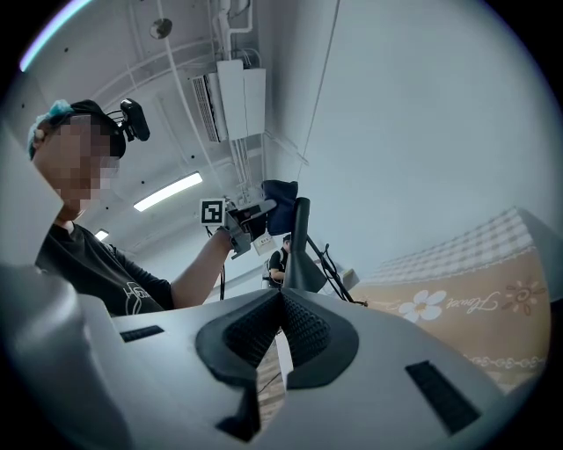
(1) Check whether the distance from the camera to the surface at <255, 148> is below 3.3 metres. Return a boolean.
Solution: True
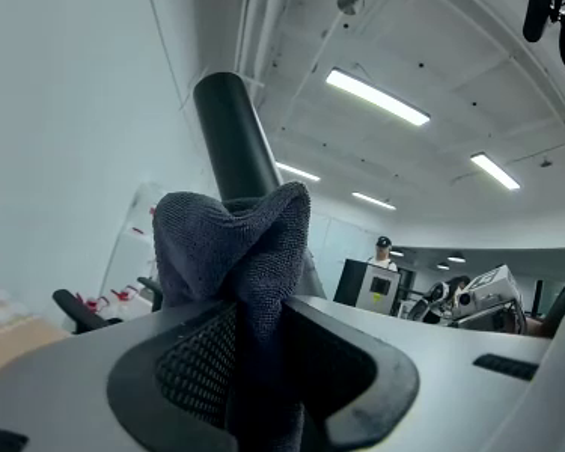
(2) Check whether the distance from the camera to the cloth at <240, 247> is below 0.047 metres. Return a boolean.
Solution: False
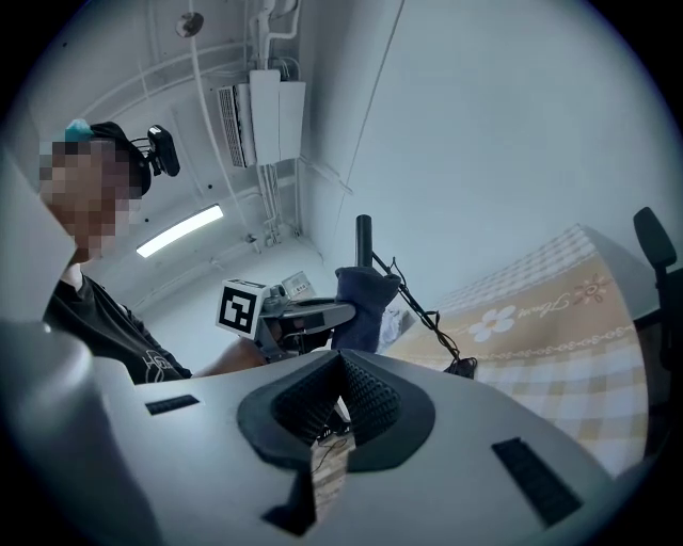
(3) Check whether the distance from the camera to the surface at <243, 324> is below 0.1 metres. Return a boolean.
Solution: False
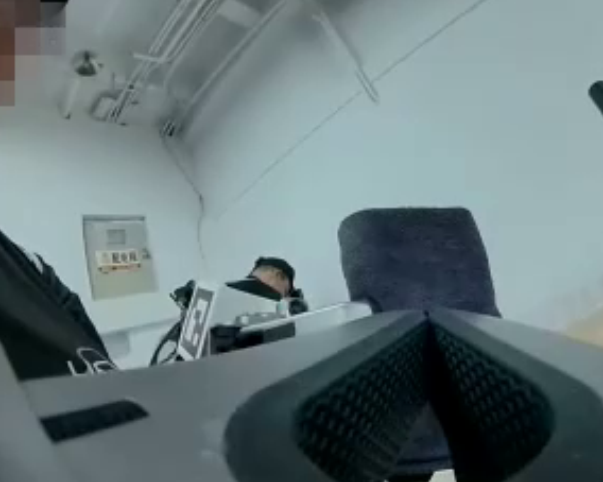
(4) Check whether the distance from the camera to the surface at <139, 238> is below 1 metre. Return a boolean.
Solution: False
